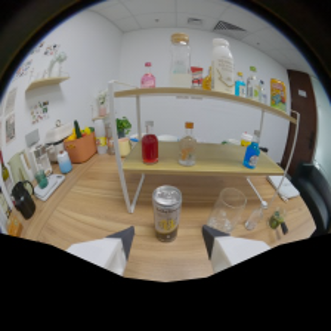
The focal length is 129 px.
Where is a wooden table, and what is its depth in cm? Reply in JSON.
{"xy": [96, 210], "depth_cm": 36.1}
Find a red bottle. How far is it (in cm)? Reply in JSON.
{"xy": [150, 144], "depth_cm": 27.7}
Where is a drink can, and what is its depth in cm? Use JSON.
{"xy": [167, 213], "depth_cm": 21.7}
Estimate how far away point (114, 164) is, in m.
0.63
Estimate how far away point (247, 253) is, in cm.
5.4
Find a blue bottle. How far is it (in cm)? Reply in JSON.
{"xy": [251, 154], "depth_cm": 26.8}
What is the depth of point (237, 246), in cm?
6.8
